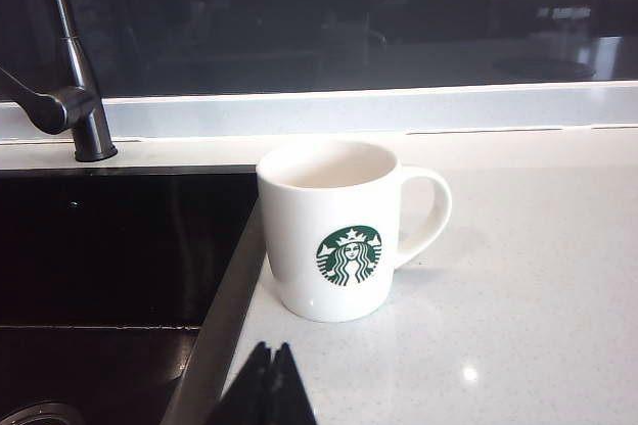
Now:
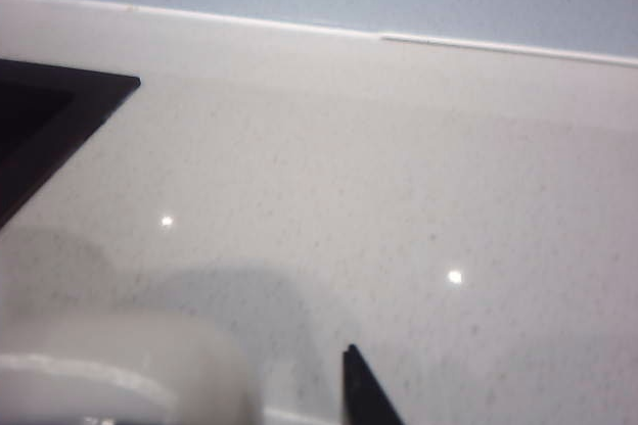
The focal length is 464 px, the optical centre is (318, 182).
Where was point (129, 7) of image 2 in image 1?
[257, 136]
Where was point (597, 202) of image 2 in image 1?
[538, 181]
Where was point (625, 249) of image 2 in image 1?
[553, 193]
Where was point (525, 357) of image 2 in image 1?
[519, 224]
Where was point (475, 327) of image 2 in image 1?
[497, 219]
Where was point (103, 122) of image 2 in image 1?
hidden
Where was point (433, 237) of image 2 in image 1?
[468, 199]
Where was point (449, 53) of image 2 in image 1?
[445, 136]
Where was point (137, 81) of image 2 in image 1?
hidden
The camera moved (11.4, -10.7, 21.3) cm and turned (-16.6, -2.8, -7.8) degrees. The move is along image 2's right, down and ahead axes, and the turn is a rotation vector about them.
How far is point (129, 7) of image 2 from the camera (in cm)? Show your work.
Match in image 1: (257, 136)
Lens distortion: small
Corrected for the turn = (257, 136) rotated by (16.6, 2.8, 7.8) degrees = (293, -14)
Parallax in x = 293 - 129 = 164 px
Pixels from centre = 293 - 318 = -25 px
Depth = (focal length × move right - pixels from centre × move ahead) / parallax = (464 × 11.4 - (-25) × 21.3) / 164 = (5289.6 - (-532.5)) / 164 = 5822.1 / 164 = 35.5 cm
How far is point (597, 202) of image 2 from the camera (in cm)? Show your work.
Match in image 1: (538, 181)
Lens distortion: small
Corrected for the turn = (538, 181) rotated by (16.6, 2.8, 7.8) degrees = (582, 75)
Parallax in y = 75 - 202 = -127 px
Pixels from centre = 75 - 182 = -107 px
Depth = (focal length × move down - pixels from centre × move ahead) / parallax = (464 × (-10.7) - (-107) × 21.3) / (-127) = (-4964.8 - (-2279.1)) / (-127) = -2685.7 / (-127) = 21.1 cm
